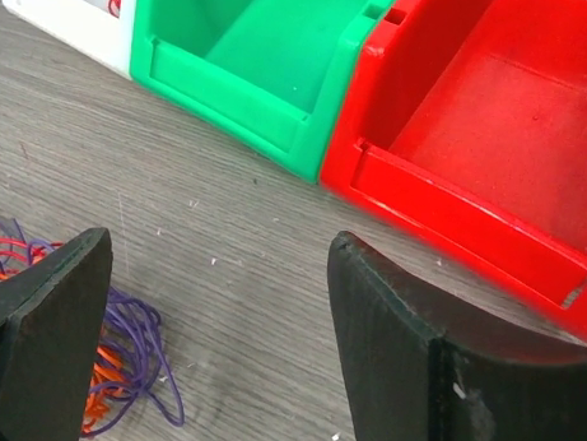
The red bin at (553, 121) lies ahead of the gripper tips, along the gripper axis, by 101mm.
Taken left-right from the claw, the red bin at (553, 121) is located 156mm to the right.
